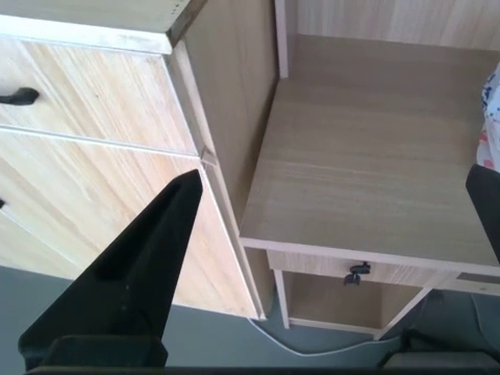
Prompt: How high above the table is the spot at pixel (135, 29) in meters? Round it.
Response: 0.26 m

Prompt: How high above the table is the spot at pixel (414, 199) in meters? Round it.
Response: 0.00 m

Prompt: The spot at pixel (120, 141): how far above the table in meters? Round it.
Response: 0.11 m

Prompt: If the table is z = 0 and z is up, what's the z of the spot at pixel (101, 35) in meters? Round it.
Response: 0.25 m

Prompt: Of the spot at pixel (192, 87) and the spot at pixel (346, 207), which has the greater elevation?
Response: the spot at pixel (192, 87)

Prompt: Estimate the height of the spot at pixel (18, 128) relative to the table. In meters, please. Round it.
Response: 0.11 m

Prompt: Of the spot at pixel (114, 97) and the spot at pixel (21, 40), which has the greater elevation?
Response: the spot at pixel (21, 40)

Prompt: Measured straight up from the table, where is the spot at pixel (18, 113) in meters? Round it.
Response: 0.14 m

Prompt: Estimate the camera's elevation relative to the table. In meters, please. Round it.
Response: 0.41 m

